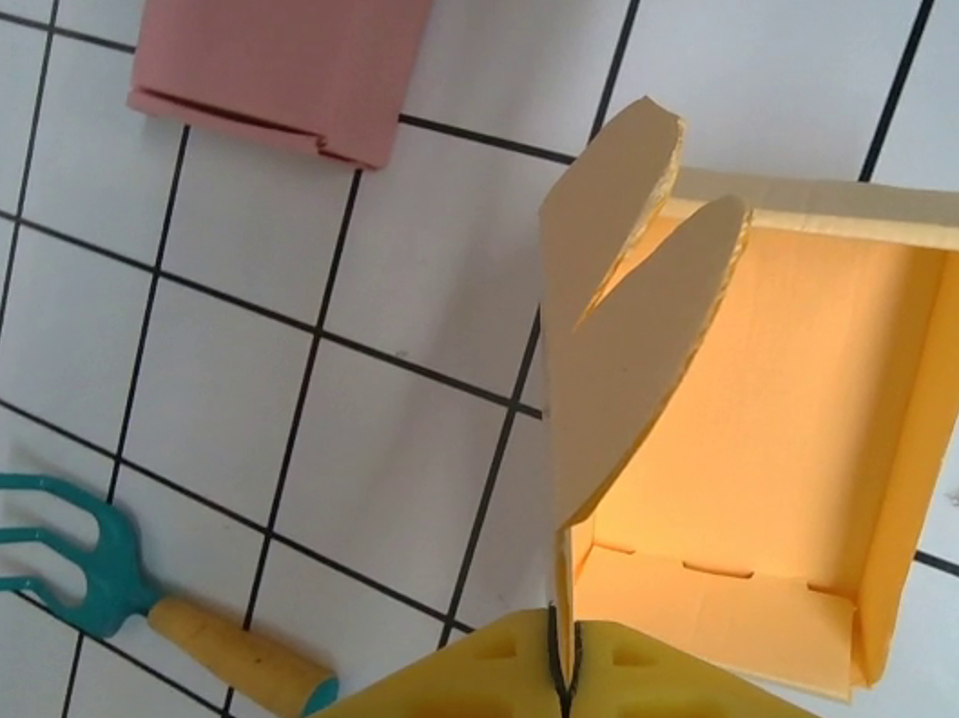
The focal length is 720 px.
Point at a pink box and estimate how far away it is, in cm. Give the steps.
Pixel: (274, 49)
Edges: (147, 1), (412, 63)
Size in the image = √((412 - 147)² + (63 - 1)²) = 272 px
Actual size ≈ 11.0 cm
Distance = focal length × actual size / size in the image = 720 × 11.0 / 272 = 29.1 cm
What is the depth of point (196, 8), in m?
0.283
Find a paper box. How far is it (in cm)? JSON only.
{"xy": [765, 339], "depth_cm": 23.0}
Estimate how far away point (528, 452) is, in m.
0.295
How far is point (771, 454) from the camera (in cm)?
24.8
